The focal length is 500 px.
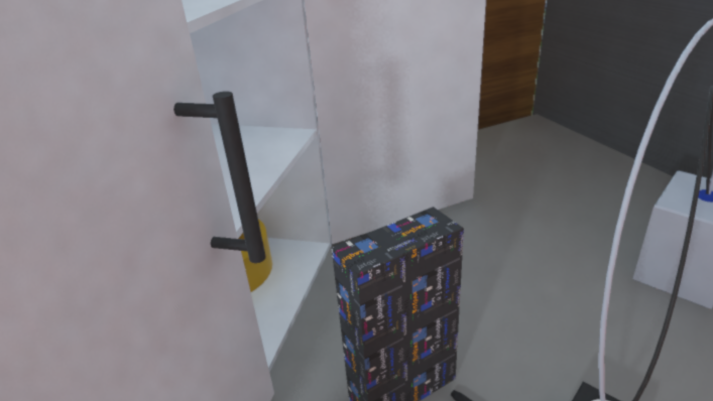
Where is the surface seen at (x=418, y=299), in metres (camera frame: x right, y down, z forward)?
(0.048, 0.077, 0.383)

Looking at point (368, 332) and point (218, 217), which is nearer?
point (218, 217)

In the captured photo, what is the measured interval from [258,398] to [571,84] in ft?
2.492

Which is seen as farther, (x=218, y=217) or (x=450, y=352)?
(x=450, y=352)

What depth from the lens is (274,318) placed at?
1.783 ft

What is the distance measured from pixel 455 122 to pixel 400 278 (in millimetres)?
343

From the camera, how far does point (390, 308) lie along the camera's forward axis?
37.1 cm

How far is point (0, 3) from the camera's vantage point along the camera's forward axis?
0.612 ft

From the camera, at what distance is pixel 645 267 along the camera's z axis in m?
0.541

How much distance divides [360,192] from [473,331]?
225 millimetres

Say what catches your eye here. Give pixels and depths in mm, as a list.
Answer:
- box [399,312]: 379 mm

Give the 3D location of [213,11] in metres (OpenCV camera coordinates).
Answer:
(-0.097, -0.130, 0.346)

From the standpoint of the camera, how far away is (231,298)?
37.2 cm

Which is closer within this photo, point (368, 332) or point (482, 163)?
point (368, 332)

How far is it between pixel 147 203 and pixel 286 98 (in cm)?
30.7

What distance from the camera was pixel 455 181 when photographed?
0.699 metres

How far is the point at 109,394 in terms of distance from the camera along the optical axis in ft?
0.843

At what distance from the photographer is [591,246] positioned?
0.618m
